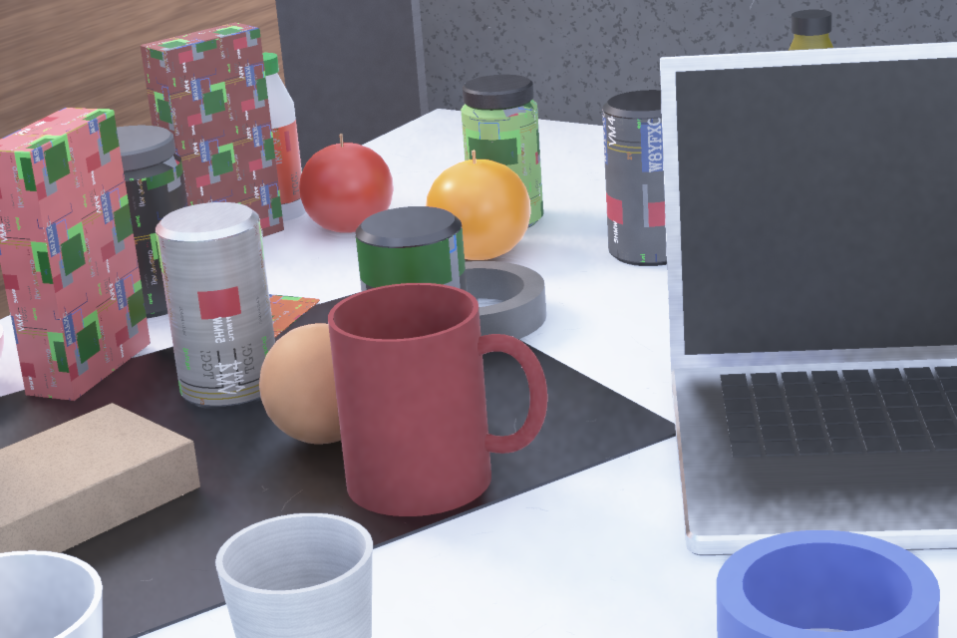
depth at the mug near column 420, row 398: 92 centimeters
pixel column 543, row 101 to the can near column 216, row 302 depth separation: 60 centimeters
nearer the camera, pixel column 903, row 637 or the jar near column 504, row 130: pixel column 903, row 637
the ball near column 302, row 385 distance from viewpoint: 100 centimeters
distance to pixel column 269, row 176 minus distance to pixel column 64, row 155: 30 centimeters
